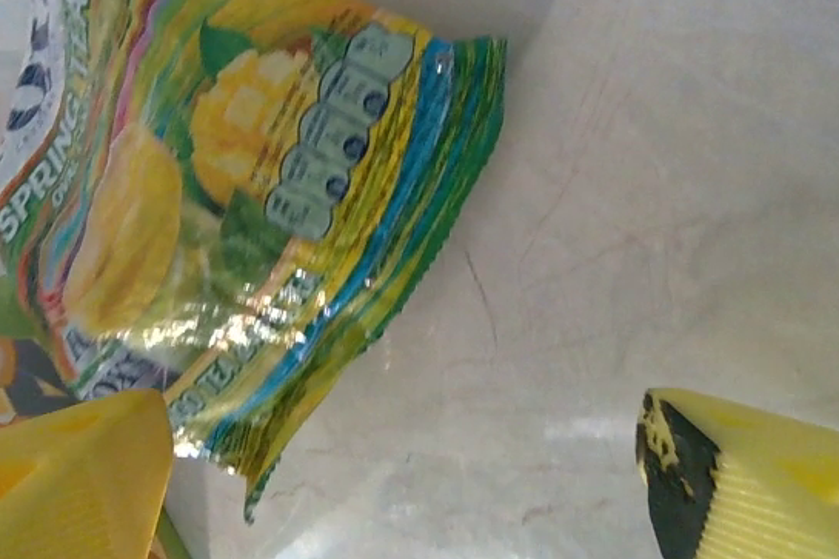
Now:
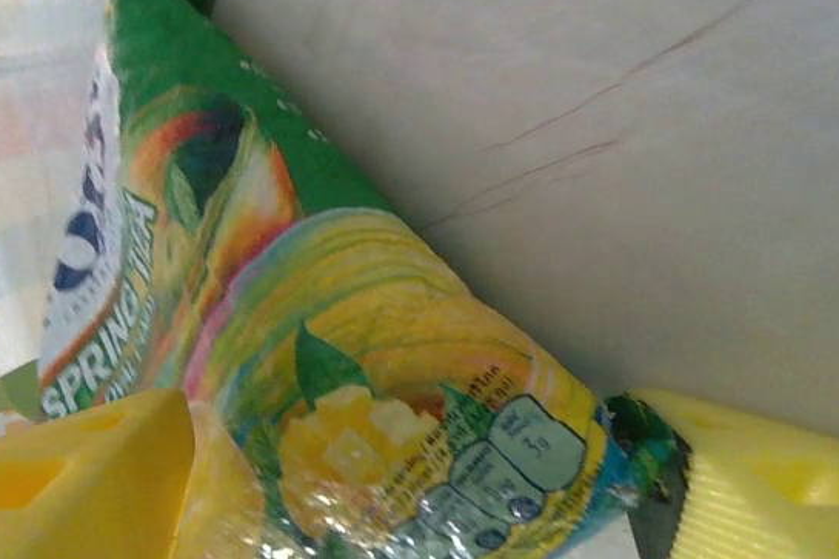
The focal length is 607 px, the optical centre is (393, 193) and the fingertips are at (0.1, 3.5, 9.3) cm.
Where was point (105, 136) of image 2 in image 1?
out of view
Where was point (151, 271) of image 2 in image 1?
[88, 59]
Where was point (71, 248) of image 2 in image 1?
[22, 97]
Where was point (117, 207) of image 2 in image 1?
[59, 20]
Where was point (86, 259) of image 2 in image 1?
[36, 101]
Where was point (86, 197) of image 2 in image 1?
[34, 49]
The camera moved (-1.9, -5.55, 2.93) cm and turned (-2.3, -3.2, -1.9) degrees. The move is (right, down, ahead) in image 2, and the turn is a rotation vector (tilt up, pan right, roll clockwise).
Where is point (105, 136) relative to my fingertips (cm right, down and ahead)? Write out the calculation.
In image 1: out of view, so can't triangulate
Depth ~ 12.0 cm
Right of the camera = (x - centre x) * depth / focal length = (105 - 393) * 12.0 / 607 = -5.7 cm
Down from the camera = (y - centre y) * depth / focal length = (136 - 193) * 12.0 / 607 = -1.1 cm
Offset = (right, down, depth) - fingertips = (-5.7, -1.1, 12.0) - (0.1, 3.5, 9.3) = (-5.8, -4.6, 2.7) cm
Would the fingertips close on that exact spot? no
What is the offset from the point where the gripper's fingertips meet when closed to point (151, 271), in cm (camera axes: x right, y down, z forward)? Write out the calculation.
In image 1: (88, 59)
Lens distortion: small
With the camera's turn undone = (88, 59) rotated by (2.3, 3.2, 1.9) degrees = (131, 28)
Parallax in y = 28 - 271 = -243 px
Pixels from centre = 28 - 193 = -165 px
Depth = (focal length * move down - pixels from centre * move ahead) / parallax = (607 * (-5.55) - (-165) * 2.93) / (-243) = (-3368.85 - (-483.45)) / (-243) = -2885.4 / (-243) = 11.9 cm
Right of the camera = (x - centre x) * depth / focal length = (151 - 393) * 11.9 / 607 = -4.7 cm
Down from the camera = (y - centre y) * depth / focal length = (271 - 193) * 11.9 / 607 = 1.5 cm
Offset = (right, down, depth) - fingertips = (-4.7, 1.5, 11.9) - (0.1, 3.5, 9.3) = (-4.8, -2.0, 2.6) cm
Would the fingertips close on that exact spot? no
